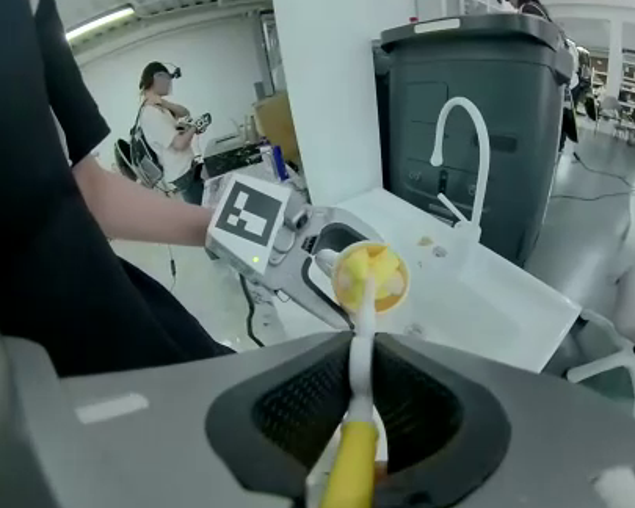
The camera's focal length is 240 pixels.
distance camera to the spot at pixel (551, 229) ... 108.6 centimeters.
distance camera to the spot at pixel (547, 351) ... 27.0 centimeters.
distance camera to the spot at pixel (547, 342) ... 27.9 centimeters.
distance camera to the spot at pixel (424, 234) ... 57.7 centimeters.
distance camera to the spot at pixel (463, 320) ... 38.5 centimeters.
